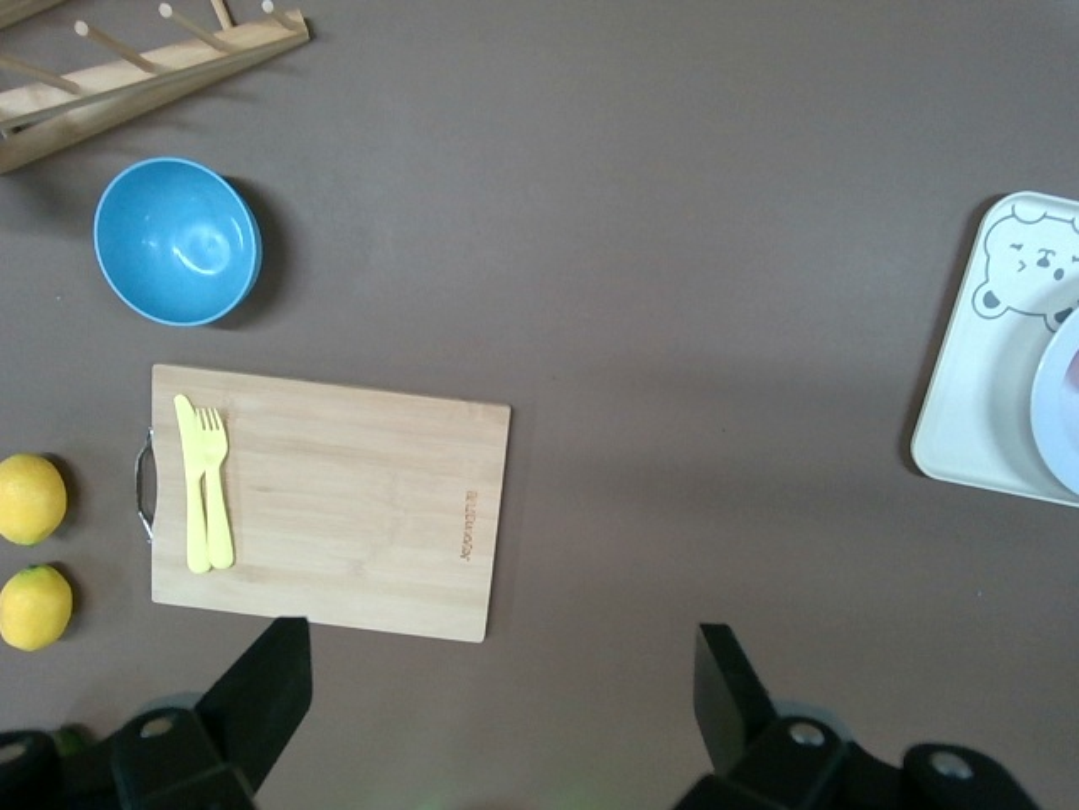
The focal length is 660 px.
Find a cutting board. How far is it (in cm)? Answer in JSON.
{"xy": [365, 493], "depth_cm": 61.6}
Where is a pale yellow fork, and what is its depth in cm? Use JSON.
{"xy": [214, 439], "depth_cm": 60.3}
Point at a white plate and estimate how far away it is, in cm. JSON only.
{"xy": [1054, 392], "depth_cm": 60.4}
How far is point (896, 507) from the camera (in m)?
0.630
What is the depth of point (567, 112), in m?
0.564
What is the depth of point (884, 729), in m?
0.672
